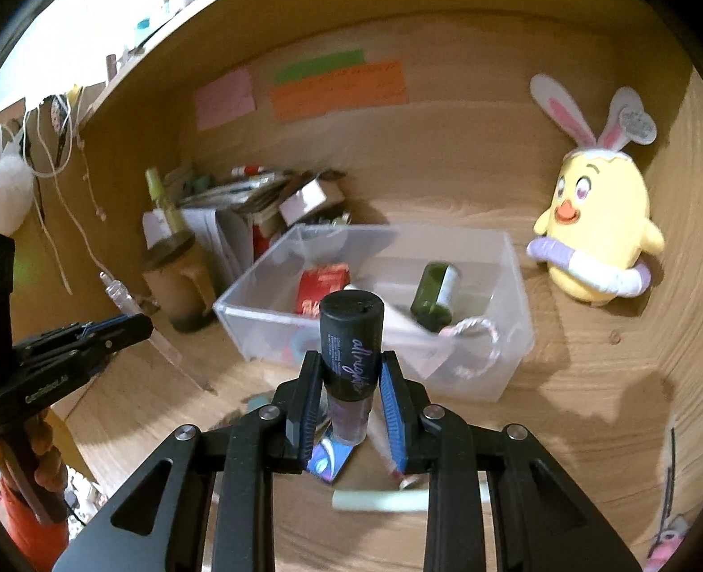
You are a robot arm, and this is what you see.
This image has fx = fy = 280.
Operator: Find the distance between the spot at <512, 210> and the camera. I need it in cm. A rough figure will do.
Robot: 34cm
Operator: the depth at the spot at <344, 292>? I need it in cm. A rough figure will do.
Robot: 11cm
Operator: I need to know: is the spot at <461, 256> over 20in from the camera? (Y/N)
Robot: N
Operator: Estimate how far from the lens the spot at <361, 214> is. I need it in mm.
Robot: 430mm
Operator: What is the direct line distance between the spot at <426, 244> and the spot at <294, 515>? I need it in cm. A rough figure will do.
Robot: 29cm
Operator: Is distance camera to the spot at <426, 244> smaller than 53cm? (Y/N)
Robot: Y
